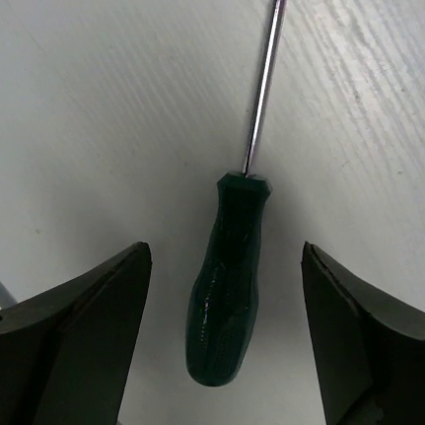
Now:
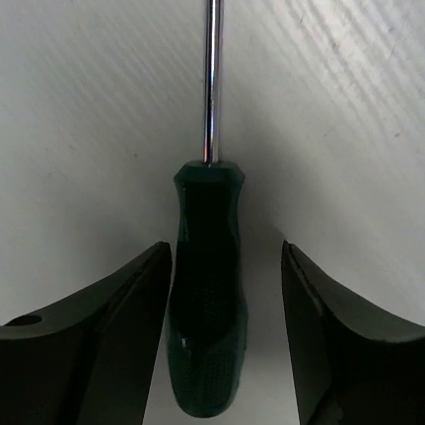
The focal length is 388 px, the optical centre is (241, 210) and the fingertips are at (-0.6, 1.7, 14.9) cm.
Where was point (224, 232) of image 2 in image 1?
[252, 232]
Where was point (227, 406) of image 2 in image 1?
[232, 377]
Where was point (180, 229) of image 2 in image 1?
[216, 224]
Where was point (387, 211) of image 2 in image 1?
[385, 234]
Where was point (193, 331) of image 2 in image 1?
[214, 310]
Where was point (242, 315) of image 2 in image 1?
[254, 302]
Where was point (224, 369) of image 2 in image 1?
[234, 344]
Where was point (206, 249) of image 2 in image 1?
[236, 244]
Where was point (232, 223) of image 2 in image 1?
[257, 225]
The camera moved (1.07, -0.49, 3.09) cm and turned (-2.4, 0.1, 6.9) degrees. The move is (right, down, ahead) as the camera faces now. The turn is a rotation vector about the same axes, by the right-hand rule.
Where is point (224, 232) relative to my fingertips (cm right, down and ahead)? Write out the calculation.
Same point in image 1: (252, 232)
Lens distortion: small
With the camera's turn undone = (252, 232) rotated by (2.4, -0.1, -6.9) degrees = (253, 214)
Shift in x = 253 - 224 = 29 px
Pixels from centre = 253 - 241 = 12 px
Depth = (focal length * move right - pixels from centre * move ahead) / shift = (388 * 1.07 - 12 * 3.09) / 29 = (415.16 - 37.08) / 29 = 378.08 / 29 = 13.0 cm
Right of the camera = (x - centre x) * depth / focal length = (224 - 241) * 13.0 / 388 = -0.6 cm
Down from the camera = (y - centre y) * depth / focal length = (232 - 210) * 13.0 / 388 = 0.7 cm
Offset = (right, down, depth) - fingertips = (-0.6, 0.7, 13.0) - (-0.6, 1.7, 14.9) = (0.0, -1.0, -1.9) cm
Is that point where the fingertips would close? no
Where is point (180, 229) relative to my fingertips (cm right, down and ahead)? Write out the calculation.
Same point in image 1: (216, 224)
Lens distortion: small
With the camera's turn undone = (216, 224) rotated by (2.4, -0.1, -6.9) degrees = (216, 211)
Shift in x = 216 - 180 = 36 px
Pixels from centre = 216 - 241 = -25 px
Depth = (focal length * move right - pixels from centre * move ahead) / shift = (388 * 1.07 - (-25) * 3.09) / 36 = (415.16 - (-77.25)) / 36 = 492.41 / 36 = 13.7 cm
Right of the camera = (x - centre x) * depth / focal length = (180 - 241) * 13.7 / 388 = -2.2 cm
Down from the camera = (y - centre y) * depth / focal length = (229 - 210) * 13.7 / 388 = 0.7 cm
Offset = (right, down, depth) - fingertips = (-2.2, 0.7, 13.7) - (-0.6, 1.7, 14.9) = (-1.6, -1.0, -1.2) cm
Is that point where the fingertips would close? maybe
